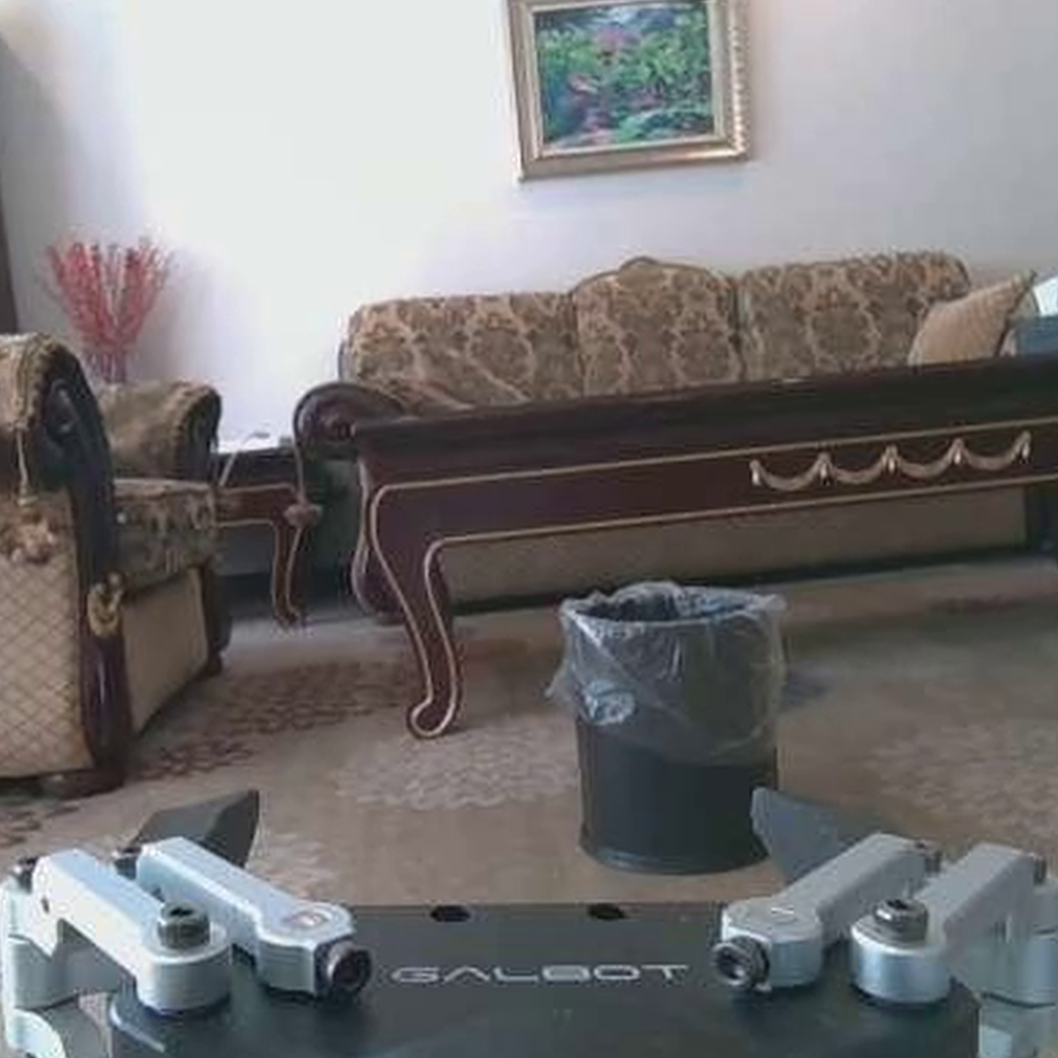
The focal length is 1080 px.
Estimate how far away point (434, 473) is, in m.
1.67
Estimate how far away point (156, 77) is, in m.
3.63
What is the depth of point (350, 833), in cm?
132.1
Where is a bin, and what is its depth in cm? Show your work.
Location: (669, 729)
Opposite edges: (576, 729), (775, 729)
Size in pixels = 775 − 576 = 199 px
Physical size ≈ 20.3 cm
Depth = focal length × physical size / size in pixels = 1080 × 20.3 / 199 = 110.2 cm
